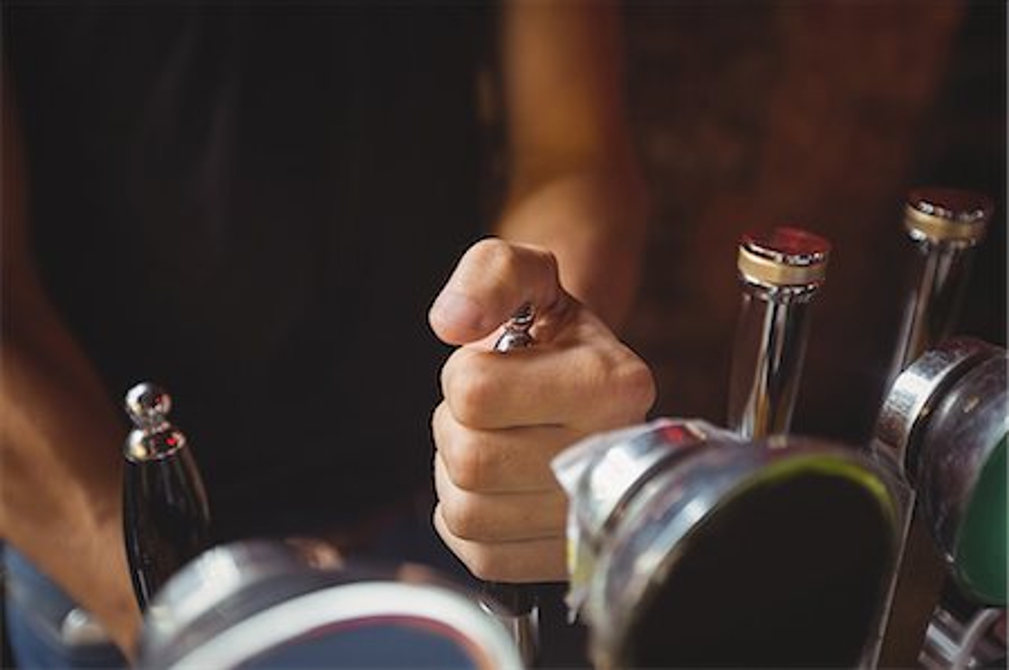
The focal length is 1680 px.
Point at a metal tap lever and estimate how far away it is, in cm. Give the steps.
Position in the image: (160, 494)
Opposite edges: (144, 608), (151, 384)
Span in pixels = sqrt((151 - 144)^2 + (608 - 384)^2) = 224 px
Actual span: about 9.0 cm
Depth = focal length * actual span / span in pixels = 1680 * 9.0 / 224 = 67.5 cm
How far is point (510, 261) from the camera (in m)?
0.724
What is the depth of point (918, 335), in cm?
78.7
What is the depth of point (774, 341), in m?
0.700
